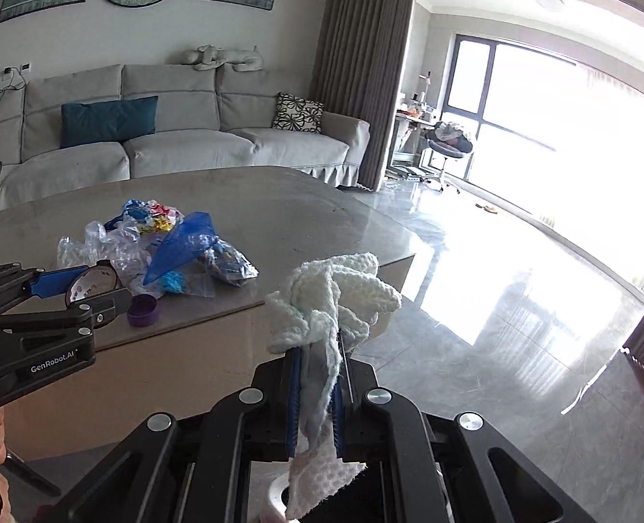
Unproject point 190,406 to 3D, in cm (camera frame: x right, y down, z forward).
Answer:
(-21.7, 23.9, 41.3)

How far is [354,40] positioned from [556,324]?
2.583m

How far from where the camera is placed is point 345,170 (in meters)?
2.162

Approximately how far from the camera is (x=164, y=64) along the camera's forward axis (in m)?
1.599

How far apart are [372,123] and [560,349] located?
81.32 inches

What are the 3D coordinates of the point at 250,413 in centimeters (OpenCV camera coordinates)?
(-1.9, 4.0, 7.0)

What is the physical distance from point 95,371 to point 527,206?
3966 millimetres

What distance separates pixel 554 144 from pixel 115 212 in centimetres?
393.9

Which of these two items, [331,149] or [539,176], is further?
[539,176]

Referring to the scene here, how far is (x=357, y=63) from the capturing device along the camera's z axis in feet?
6.907

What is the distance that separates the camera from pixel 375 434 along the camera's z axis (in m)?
0.067

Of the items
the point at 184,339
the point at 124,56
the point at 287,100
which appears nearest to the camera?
the point at 184,339

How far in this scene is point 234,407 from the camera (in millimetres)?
70

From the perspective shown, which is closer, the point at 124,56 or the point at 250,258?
the point at 250,258

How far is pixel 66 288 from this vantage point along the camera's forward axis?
155mm

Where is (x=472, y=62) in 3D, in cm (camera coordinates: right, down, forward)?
(201.3, -265.5, 290.2)

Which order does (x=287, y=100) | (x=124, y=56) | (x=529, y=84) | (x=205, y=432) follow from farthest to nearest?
(x=529, y=84), (x=287, y=100), (x=124, y=56), (x=205, y=432)

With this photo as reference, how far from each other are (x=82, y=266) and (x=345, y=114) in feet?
8.412

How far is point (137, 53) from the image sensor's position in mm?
1411

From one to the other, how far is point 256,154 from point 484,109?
317.5cm

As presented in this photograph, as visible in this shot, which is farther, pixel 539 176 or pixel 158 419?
pixel 539 176

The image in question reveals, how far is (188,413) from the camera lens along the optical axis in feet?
1.379

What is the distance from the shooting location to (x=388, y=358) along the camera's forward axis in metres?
0.881
